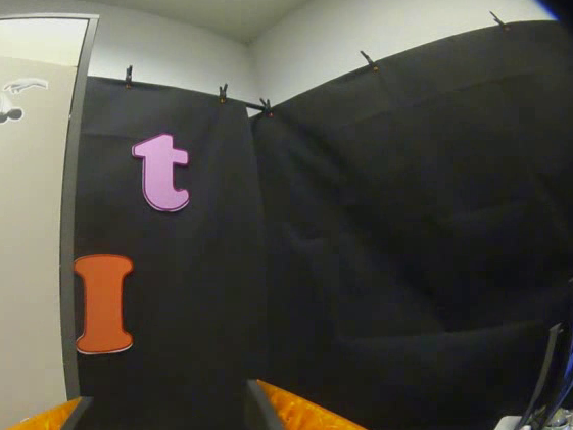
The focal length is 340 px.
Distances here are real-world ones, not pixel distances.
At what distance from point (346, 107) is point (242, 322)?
3.050 feet

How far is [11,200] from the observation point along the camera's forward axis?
28.0 cm

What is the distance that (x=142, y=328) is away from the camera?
0.780 m

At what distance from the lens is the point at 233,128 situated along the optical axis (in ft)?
4.109

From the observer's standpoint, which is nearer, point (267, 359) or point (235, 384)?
point (235, 384)

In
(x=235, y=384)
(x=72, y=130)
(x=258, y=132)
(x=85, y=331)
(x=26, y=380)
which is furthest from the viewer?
(x=258, y=132)

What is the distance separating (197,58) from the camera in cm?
205.0

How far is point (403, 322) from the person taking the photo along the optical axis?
35.73 inches

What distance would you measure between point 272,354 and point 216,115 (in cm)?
105.9

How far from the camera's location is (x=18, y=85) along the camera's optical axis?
30.8 centimetres

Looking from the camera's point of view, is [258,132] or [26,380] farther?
[258,132]

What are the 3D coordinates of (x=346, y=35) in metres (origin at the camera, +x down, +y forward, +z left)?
(-1.295, 1.805, -0.524)

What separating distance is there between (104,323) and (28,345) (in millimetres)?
475

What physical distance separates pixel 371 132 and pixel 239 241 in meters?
0.627

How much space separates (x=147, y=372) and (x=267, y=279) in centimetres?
56.0

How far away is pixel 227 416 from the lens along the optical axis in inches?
35.65

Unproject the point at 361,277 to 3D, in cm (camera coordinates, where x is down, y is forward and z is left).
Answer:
(21.1, 101.4, -24.9)

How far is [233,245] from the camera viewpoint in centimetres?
107.7

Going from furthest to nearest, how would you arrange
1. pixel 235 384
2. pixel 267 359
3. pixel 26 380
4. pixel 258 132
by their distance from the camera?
1. pixel 258 132
2. pixel 267 359
3. pixel 235 384
4. pixel 26 380

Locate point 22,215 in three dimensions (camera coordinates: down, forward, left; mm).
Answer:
(-9, 288, 302)

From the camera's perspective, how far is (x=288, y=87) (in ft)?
6.809

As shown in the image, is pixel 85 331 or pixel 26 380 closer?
pixel 26 380

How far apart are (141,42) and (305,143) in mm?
1474
